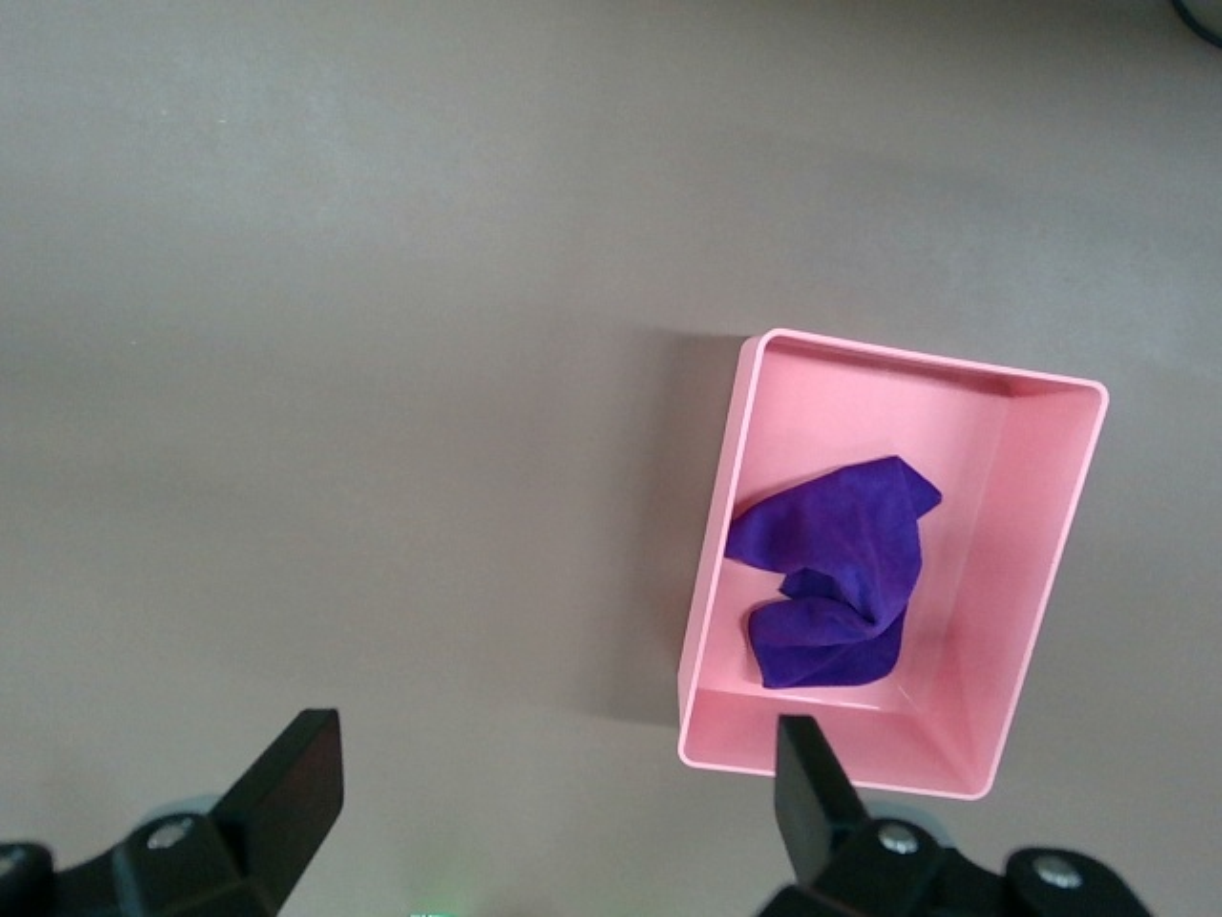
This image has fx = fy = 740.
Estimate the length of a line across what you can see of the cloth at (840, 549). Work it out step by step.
Real size ≈ 17.8 cm
Opposite edges: (820, 477), (876, 678)
Size in pixels = √((876 - 820)² + (678 - 477)²) = 209 px
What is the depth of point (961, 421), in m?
0.591
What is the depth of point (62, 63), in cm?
52.2
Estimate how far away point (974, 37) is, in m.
0.531
